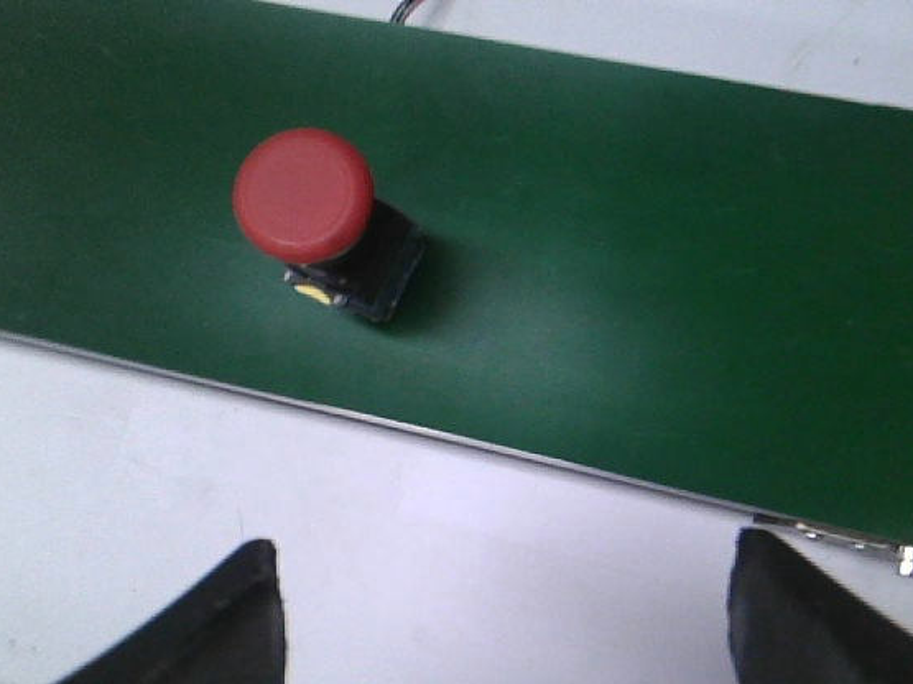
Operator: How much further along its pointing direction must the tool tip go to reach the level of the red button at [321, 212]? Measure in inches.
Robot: 4.4 inches forward.
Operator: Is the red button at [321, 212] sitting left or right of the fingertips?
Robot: That's left.
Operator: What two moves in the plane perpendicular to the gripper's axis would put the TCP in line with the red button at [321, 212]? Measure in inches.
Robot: The gripper should go 2.0 inches left and 1.4 inches up.
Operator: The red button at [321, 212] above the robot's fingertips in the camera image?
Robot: Yes.
